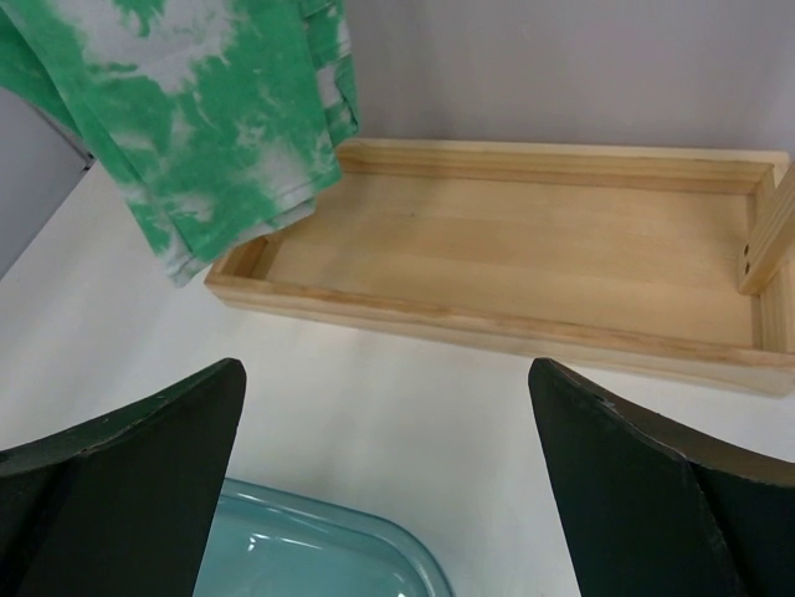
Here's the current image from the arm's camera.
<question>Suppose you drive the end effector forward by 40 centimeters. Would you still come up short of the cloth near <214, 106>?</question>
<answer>no</answer>
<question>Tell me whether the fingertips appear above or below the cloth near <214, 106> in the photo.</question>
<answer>below</answer>
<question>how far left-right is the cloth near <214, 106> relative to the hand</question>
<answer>left: 12.6 centimeters</answer>
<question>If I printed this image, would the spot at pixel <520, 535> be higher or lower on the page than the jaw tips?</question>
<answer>lower</answer>
